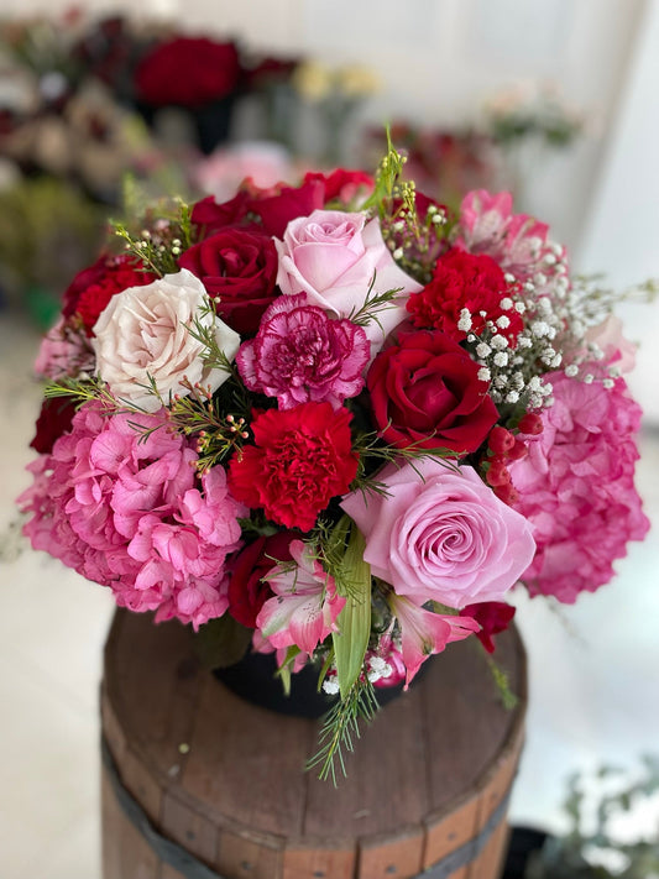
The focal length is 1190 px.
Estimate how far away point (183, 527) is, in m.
0.619
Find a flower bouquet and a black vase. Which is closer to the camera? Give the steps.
Flower bouquet: pixel (336, 427), depth ≈ 60.1 cm
Black vase: pixel (272, 691), depth ≈ 75.4 cm
Compare the depths: 60.1 < 75.4
Closer to the camera: flower bouquet
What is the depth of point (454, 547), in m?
0.604
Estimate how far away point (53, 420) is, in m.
0.680
